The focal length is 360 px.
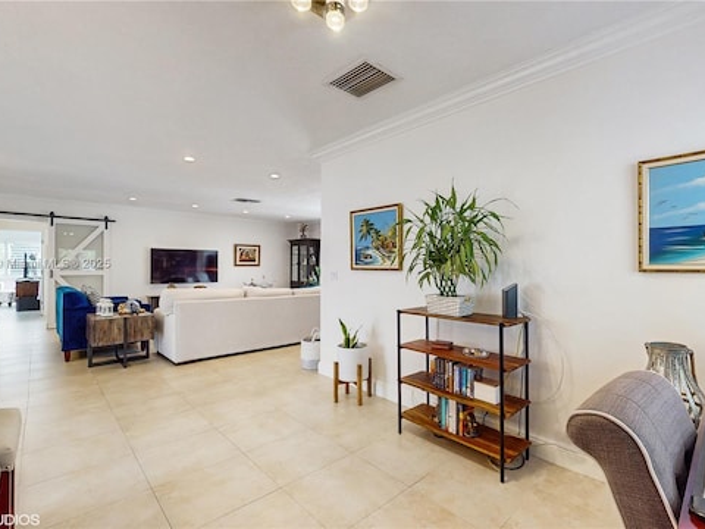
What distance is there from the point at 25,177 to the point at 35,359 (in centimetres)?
244

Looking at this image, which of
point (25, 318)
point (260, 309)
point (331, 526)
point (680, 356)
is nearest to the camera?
point (680, 356)

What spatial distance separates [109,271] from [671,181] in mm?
8783

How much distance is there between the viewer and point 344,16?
5.84 feet

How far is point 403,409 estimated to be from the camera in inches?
118

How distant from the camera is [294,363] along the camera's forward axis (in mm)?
4489

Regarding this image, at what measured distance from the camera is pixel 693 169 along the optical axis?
1587mm

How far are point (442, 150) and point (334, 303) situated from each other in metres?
1.91

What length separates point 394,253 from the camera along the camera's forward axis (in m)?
3.15

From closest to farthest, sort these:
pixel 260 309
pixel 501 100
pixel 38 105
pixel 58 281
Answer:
pixel 501 100 → pixel 38 105 → pixel 260 309 → pixel 58 281

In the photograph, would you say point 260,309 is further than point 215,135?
Yes

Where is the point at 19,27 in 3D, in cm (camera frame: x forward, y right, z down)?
(206, -167, -121)

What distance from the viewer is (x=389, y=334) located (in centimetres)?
325

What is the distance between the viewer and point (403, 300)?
10.2 ft

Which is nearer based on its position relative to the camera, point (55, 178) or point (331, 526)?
point (331, 526)

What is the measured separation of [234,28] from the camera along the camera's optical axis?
1.96 m

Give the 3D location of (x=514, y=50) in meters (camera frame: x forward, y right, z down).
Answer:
(2.00, 0.94, -1.23)

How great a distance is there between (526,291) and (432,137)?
141cm

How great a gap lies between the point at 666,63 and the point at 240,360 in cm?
479

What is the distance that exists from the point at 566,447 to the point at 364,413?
1.49 m

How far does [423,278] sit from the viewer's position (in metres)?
2.47

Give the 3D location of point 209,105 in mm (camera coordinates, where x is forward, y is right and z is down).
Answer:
(2914, -1062, -1211)
